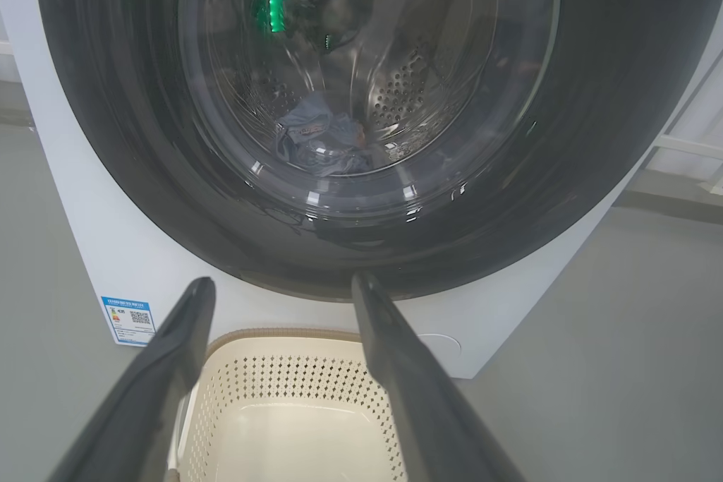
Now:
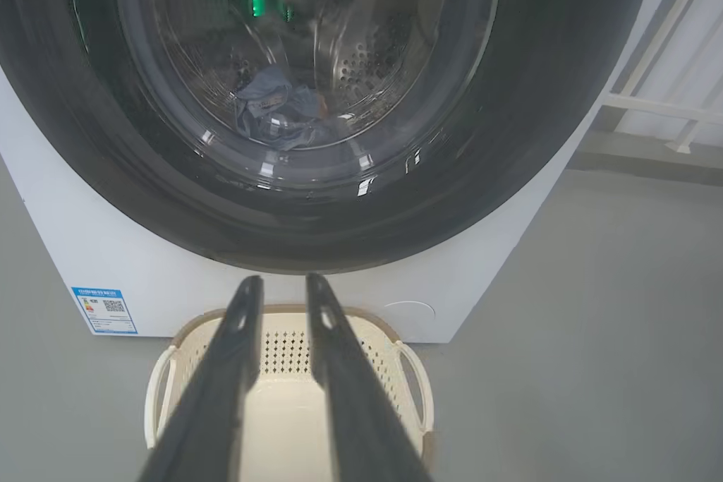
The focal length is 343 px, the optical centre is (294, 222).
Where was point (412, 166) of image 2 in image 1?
[457, 199]
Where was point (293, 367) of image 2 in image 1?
[312, 392]
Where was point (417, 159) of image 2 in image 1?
[462, 192]
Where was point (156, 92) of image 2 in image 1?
[203, 112]
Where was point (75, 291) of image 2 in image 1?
[104, 300]
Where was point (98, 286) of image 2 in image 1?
[127, 298]
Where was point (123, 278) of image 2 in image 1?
[152, 290]
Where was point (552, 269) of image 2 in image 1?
[585, 308]
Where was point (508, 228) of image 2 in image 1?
[547, 266]
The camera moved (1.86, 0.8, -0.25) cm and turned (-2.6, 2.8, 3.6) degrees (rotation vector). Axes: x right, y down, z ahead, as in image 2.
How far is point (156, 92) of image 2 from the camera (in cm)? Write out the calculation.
Match in image 1: (203, 112)
Lens distortion: small
Corrected for the turn = (203, 112) rotated by (2.6, -2.8, -3.6) degrees = (176, 99)
Shift in x = 176 - 156 = 20 px
Pixels from centre = 176 - 294 = -118 px
Depth = (focal length × move right - pixels from centre × move ahead) / shift = (343 × 1.86 - (-118) × (-0.25)) / 20 = (637.98 - 29.5) / 20 = 608.48 / 20 = 30.4 cm
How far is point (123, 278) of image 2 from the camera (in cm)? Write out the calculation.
Match in image 1: (152, 290)
Lens distortion: small
Corrected for the turn = (152, 290) rotated by (2.6, -2.8, -3.6) degrees = (137, 285)
Shift in x = 137 - 123 = 14 px
Pixels from centre = 137 - 294 = -157 px
Depth = (focal length × move right - pixels from centre × move ahead) / shift = (343 × 1.86 - (-157) × (-0.25)) / 14 = (637.98 - 39.25) / 14 = 598.73 / 14 = 42.8 cm
